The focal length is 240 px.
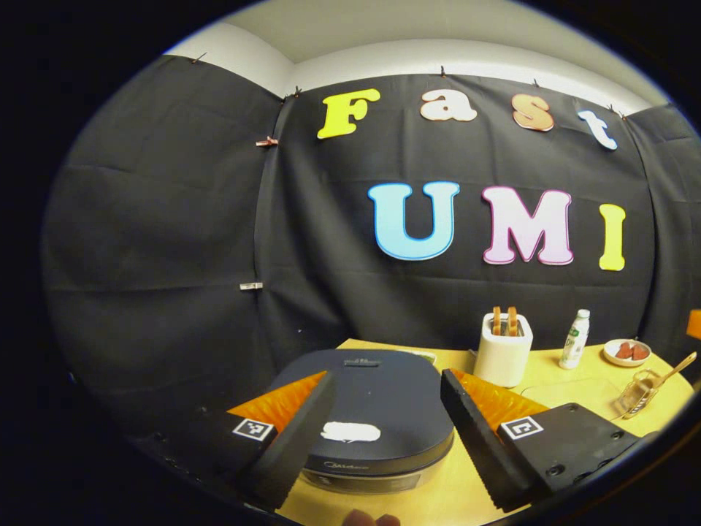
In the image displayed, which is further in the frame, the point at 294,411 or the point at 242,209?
the point at 242,209

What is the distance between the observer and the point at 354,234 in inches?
34.18

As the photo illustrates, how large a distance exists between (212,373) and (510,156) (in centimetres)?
143.7

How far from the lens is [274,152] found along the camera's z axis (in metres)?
0.96

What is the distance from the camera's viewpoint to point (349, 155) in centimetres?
85.1

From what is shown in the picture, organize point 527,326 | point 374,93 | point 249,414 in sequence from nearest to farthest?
point 249,414
point 527,326
point 374,93

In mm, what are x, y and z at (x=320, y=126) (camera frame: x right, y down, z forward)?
(-166, -700, 895)

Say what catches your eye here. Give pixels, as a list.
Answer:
- rice cooker (365, 409)
- wooden spoon (688, 361)

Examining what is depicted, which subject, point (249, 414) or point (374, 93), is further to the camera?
point (374, 93)

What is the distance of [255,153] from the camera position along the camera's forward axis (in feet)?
2.92

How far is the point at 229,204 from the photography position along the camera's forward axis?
81.6cm

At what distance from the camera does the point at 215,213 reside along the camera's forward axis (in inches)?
29.97

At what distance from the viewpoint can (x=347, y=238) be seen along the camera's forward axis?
0.88m

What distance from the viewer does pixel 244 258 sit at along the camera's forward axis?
90.3 cm

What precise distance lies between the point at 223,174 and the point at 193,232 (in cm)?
28.4

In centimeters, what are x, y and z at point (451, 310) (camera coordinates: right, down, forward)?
(35.0, 18.9, 74.7)

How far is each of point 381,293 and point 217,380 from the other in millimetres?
768

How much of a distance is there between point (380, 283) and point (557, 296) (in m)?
0.67
